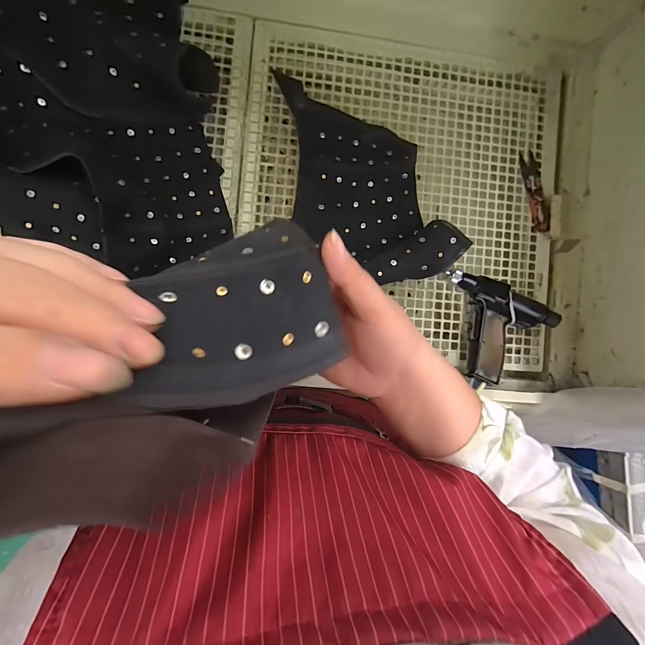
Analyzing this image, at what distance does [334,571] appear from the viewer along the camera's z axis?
0.522ft

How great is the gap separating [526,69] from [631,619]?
0.60m

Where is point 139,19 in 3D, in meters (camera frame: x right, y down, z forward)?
(-0.212, -0.350, 0.369)

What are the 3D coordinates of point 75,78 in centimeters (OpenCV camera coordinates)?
(-27.9, -27.5, 36.0)

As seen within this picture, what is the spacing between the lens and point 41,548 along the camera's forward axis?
6.69 inches

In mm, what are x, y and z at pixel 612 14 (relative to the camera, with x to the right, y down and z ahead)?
(369, -392, 407)

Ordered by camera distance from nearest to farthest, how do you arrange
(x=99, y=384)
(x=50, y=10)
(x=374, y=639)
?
(x=99, y=384), (x=374, y=639), (x=50, y=10)

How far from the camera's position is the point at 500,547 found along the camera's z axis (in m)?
0.18

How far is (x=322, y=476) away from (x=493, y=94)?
543mm

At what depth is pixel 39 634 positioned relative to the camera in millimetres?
130

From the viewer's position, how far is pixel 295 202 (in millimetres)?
418

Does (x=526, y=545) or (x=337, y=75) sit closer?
(x=526, y=545)

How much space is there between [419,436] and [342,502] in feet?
0.26

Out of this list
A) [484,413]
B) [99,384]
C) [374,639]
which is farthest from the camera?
[484,413]

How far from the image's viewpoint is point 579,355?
44.4cm

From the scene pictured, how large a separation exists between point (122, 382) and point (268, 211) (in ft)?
1.26

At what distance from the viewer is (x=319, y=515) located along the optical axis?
0.19 metres

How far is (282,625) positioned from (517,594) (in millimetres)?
116

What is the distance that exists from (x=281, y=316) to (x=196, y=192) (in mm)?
324

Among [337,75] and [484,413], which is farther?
[337,75]

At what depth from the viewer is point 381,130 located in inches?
16.87

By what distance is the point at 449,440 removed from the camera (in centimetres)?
23.1

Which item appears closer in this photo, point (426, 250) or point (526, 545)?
point (526, 545)
